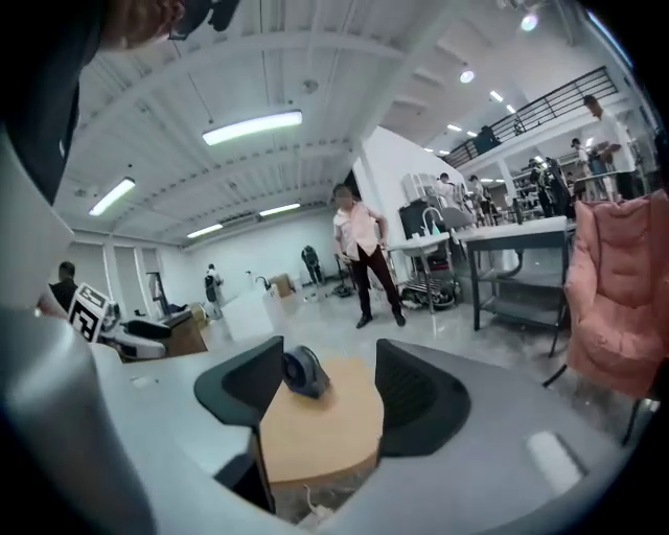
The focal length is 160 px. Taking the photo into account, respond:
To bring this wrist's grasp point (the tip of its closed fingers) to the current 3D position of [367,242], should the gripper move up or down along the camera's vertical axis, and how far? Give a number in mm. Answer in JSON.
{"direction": "up", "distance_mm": 264}

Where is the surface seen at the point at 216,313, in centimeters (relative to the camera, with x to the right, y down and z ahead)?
(-348.3, 153.2, 413.8)

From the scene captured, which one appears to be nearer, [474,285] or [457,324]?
[474,285]

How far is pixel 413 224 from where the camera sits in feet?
7.071

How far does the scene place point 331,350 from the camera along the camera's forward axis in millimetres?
1486

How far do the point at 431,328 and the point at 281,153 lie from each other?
11.002 ft

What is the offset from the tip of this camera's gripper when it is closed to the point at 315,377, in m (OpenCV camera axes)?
(-0.045, 0.331, 0.361)

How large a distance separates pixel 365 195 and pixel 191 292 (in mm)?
6656

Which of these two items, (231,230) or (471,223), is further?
(231,230)

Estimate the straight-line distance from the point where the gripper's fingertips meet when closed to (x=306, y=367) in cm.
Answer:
46.1

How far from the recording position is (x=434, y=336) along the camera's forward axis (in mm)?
1178

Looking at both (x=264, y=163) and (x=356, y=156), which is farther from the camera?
(x=356, y=156)

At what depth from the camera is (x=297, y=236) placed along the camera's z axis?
5633 millimetres

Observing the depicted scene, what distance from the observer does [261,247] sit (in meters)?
5.369

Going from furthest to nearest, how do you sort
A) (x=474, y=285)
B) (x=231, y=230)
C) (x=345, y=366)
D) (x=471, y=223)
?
(x=231, y=230), (x=471, y=223), (x=474, y=285), (x=345, y=366)

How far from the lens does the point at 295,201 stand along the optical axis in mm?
4554

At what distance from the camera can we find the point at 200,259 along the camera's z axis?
4.911m

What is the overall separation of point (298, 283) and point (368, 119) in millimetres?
4850

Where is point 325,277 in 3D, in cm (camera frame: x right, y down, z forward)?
(-19.0, 49.6, 585.9)

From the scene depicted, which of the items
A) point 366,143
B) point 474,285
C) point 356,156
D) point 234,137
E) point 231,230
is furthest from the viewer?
point 231,230

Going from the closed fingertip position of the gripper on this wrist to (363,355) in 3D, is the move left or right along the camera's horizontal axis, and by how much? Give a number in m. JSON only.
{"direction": "right", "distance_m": 0.295}

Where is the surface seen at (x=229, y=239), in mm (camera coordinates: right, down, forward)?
(-3650, -877, 5131)

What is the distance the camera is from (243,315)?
2.205 meters

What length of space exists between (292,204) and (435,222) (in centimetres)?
401.3

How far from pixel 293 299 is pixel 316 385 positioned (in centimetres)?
398.6

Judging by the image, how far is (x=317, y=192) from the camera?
4468mm

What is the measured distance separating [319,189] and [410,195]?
8.116 feet
